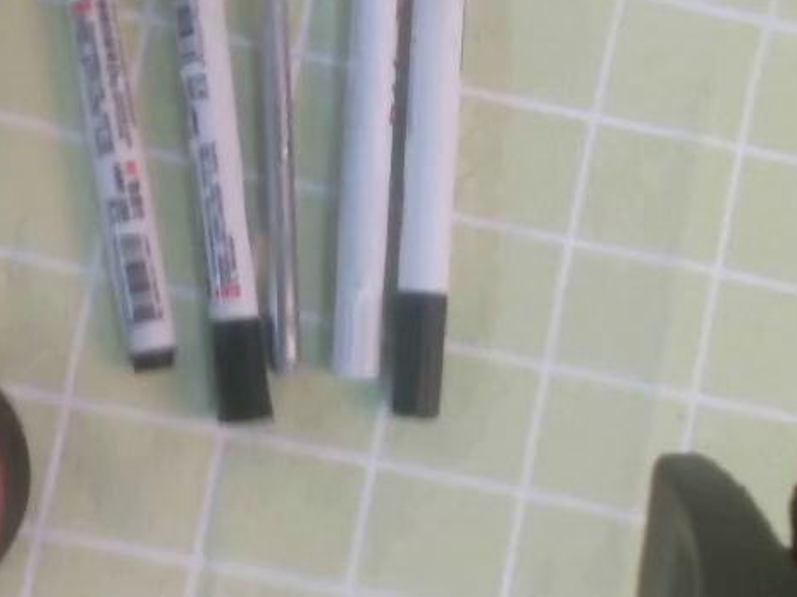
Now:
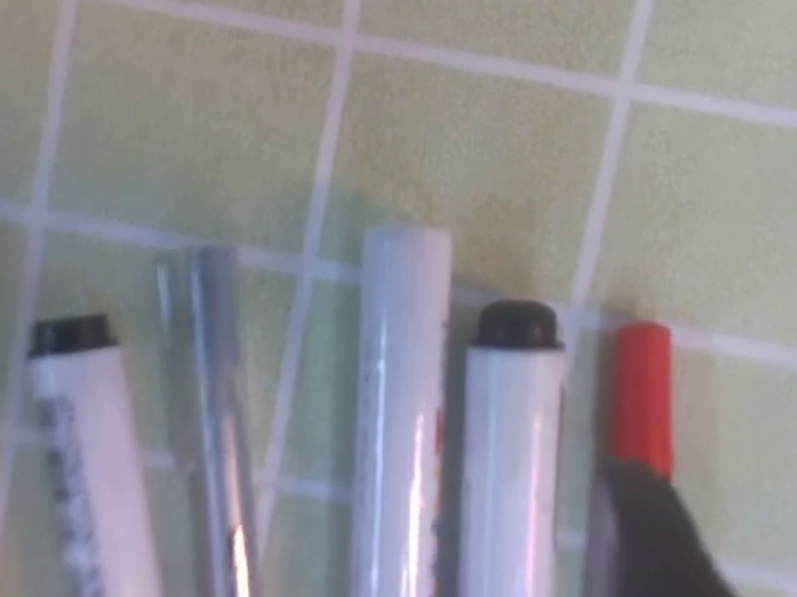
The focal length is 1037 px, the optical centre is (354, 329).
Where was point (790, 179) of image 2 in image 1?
out of view
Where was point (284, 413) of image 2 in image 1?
[309, 12]
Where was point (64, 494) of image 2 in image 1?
[188, 32]
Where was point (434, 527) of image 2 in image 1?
[394, 63]
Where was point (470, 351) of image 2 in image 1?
out of view
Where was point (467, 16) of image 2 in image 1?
out of view
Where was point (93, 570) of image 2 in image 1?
[202, 77]
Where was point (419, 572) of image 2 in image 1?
[386, 89]
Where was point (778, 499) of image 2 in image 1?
[584, 68]
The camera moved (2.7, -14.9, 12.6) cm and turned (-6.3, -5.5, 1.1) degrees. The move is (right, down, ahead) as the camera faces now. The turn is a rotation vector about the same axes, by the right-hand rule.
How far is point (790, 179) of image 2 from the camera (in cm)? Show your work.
Same point in image 1: out of view, so can't triangulate
Estimated depth: about 17.7 cm
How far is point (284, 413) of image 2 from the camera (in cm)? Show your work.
Same point in image 1: (309, 12)
Lens distortion: small
With the camera's turn undone = (309, 12) rotated by (6.3, 5.5, -1.1) degrees = (401, -118)
Disparity in y = -118 - 413 = -531 px
Pixels from centre = -118 - 329 = -447 px
Depth = (focal length * move down - pixels from centre * move ahead) / disparity = (1037 * (-14.9) - (-447) * 12.6) / (-531) = (-15451.3 - (-5632.2)) / (-531) = -9819.1 / (-531) = 18.5 cm
